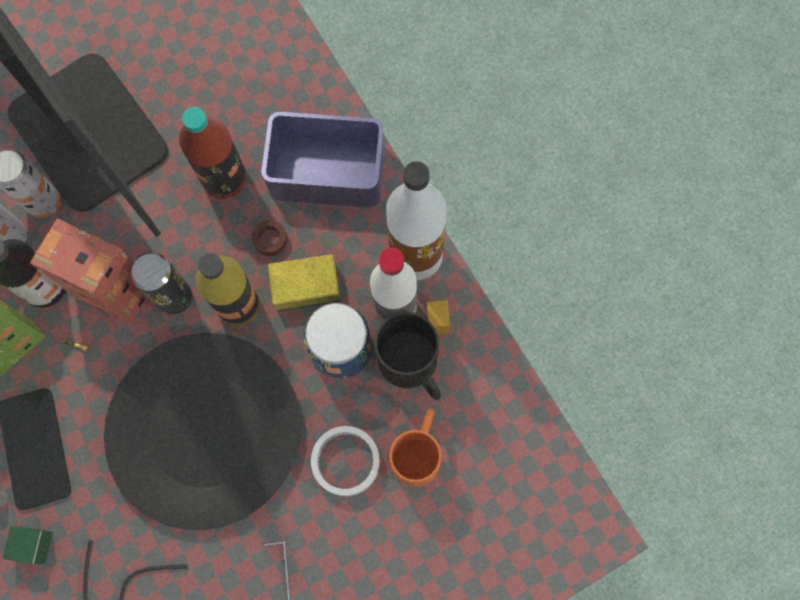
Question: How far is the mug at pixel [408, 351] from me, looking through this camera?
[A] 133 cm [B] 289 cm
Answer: [A]

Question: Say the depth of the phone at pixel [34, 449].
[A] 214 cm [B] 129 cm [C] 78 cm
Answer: [B]

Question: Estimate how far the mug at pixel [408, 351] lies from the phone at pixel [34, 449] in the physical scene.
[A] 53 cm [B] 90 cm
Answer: [A]

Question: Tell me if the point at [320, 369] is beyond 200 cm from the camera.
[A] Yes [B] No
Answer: [B]

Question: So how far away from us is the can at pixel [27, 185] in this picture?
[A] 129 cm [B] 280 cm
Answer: [A]

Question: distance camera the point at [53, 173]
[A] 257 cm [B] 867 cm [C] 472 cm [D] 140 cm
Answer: [D]

